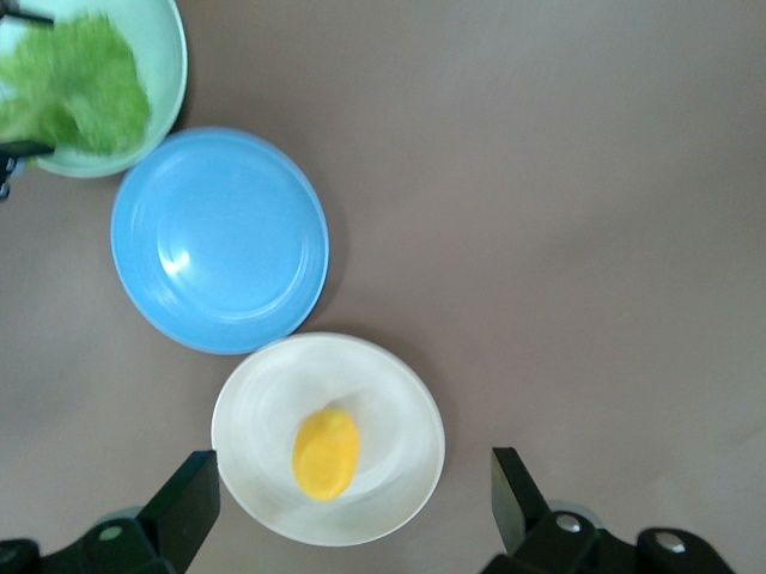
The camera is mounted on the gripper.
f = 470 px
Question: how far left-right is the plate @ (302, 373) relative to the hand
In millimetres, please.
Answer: Left 68 mm

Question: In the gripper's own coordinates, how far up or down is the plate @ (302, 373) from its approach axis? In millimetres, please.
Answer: Down 55 mm

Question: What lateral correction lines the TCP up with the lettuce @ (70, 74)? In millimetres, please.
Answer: Left 237 mm

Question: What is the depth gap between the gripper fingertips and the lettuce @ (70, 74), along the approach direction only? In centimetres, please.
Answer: 22.6 cm

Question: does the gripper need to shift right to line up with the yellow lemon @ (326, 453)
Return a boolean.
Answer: False

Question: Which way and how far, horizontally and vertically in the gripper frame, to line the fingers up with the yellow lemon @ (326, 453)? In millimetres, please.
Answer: Left 40 mm and down 113 mm

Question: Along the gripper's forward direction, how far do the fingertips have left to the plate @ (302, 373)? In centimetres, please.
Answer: 28.0 cm

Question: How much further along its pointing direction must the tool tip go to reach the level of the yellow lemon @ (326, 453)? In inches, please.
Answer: 9.2 in

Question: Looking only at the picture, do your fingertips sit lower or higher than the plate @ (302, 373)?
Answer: Lower

